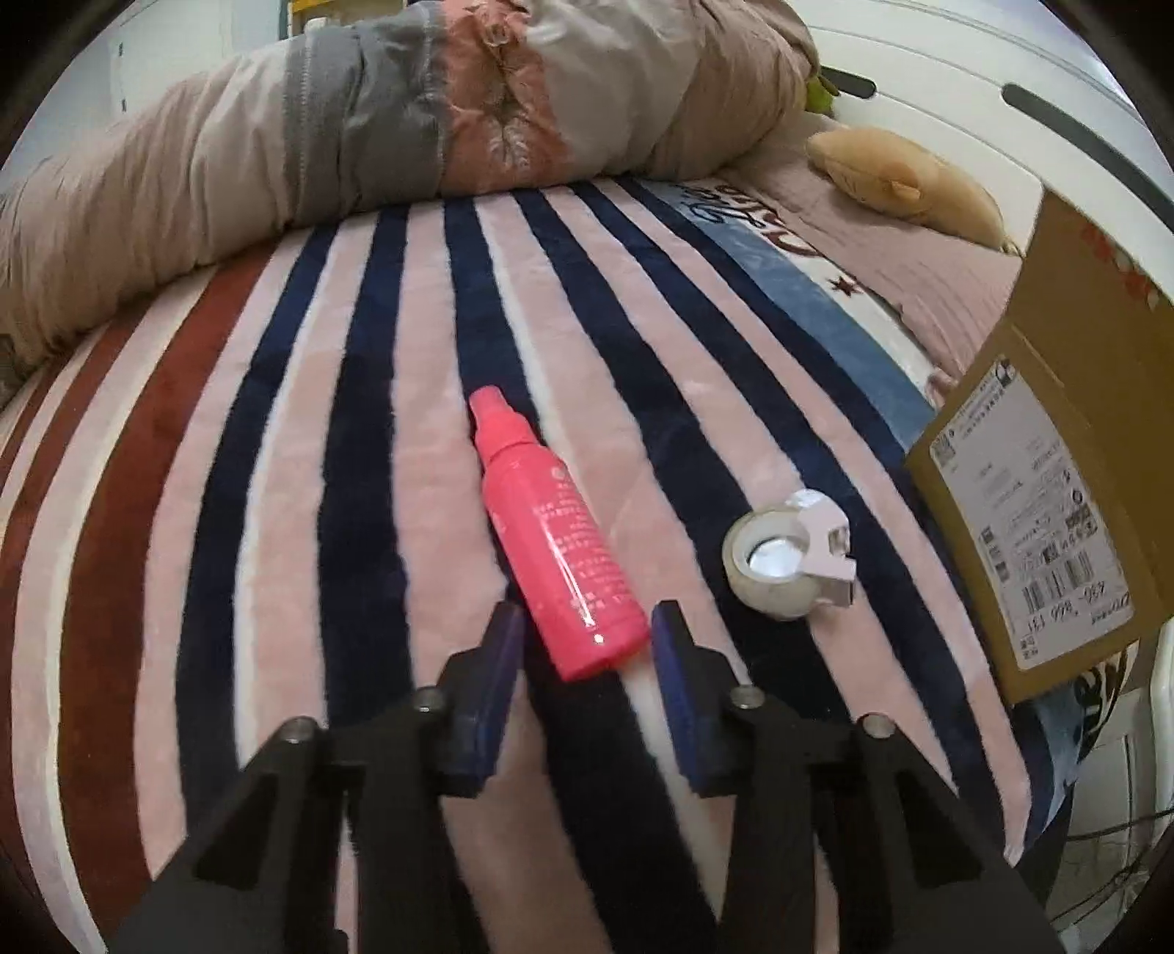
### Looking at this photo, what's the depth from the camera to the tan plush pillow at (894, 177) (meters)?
I'd say 0.271 meters.

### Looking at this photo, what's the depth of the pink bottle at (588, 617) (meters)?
I'd say 0.123 meters.

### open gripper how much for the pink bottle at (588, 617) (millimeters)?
Looks like 30 millimeters.

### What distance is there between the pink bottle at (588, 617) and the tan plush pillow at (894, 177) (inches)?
That's roughly 18.7 inches.

